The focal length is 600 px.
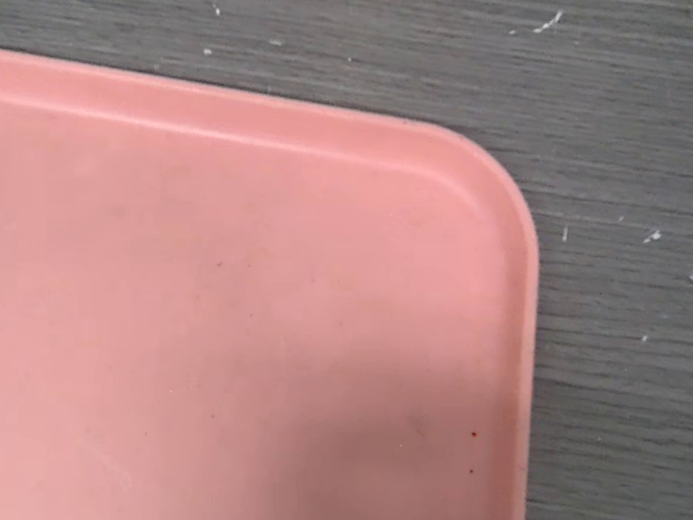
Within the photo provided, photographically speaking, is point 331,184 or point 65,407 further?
point 331,184

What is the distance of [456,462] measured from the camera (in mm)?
150

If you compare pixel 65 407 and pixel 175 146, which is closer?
pixel 65 407

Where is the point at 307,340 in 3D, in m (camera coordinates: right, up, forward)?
(-0.011, -0.020, 0.157)

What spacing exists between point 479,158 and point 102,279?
108 mm

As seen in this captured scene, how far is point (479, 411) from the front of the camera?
0.506 feet

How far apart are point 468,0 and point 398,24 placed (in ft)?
0.081

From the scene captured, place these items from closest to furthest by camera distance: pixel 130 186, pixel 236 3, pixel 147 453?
pixel 147 453
pixel 130 186
pixel 236 3

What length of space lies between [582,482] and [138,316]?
4.83 inches

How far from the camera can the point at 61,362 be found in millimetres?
152

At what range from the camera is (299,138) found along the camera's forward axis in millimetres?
175

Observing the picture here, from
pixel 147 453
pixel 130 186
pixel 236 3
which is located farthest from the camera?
pixel 236 3

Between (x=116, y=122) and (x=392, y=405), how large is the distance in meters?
0.111

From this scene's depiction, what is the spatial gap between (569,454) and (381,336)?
5.6cm

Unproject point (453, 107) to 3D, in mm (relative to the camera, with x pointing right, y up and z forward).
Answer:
(32, 43, 183)

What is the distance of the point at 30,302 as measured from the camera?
15.7 centimetres

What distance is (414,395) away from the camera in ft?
0.507

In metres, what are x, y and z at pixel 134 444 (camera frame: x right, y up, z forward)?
(-0.054, -0.044, 0.147)

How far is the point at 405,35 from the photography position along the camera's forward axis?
0.623 feet

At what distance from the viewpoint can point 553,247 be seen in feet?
0.561

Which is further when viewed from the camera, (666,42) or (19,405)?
(666,42)

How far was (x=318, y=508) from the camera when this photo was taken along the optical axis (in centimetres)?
14.5

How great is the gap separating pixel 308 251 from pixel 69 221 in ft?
0.221
